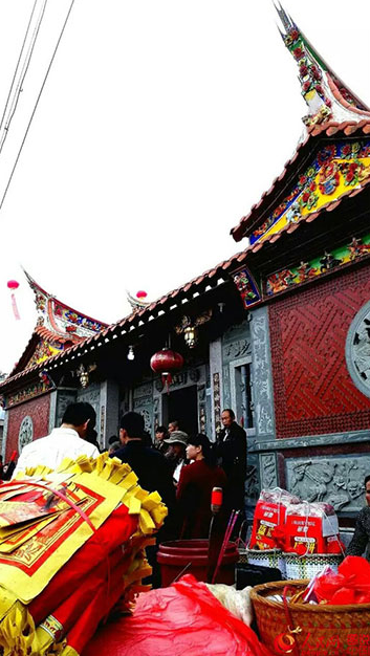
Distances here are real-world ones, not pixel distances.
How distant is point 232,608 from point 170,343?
20.2 feet

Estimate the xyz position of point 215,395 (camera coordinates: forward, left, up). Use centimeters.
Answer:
(717, -44, -99)

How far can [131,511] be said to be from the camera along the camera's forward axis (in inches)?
55.6

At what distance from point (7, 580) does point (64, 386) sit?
10.0m

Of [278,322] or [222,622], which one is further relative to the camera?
[278,322]

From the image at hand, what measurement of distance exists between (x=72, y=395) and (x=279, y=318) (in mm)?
6655

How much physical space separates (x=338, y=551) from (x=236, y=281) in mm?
3193

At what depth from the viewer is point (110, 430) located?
31.7ft

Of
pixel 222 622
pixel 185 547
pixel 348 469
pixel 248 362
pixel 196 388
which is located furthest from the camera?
pixel 196 388

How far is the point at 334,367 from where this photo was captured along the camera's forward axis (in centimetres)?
492

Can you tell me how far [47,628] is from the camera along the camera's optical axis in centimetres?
118

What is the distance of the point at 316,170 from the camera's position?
5809mm

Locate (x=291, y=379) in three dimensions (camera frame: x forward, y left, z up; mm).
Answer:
(5340, -1166, -566)

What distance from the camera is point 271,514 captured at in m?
4.06

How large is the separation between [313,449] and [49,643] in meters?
4.13

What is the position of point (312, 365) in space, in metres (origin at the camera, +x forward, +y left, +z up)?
(5.13, -1.34, -0.39)

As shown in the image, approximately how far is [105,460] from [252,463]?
16.0ft

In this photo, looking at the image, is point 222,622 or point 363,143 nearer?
point 222,622

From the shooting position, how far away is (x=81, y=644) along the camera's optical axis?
122cm

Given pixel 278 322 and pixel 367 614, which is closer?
pixel 367 614

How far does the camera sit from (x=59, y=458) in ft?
8.24

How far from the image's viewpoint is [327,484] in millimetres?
4738

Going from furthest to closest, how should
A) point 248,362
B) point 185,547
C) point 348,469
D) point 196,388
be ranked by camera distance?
point 196,388 > point 248,362 > point 348,469 > point 185,547
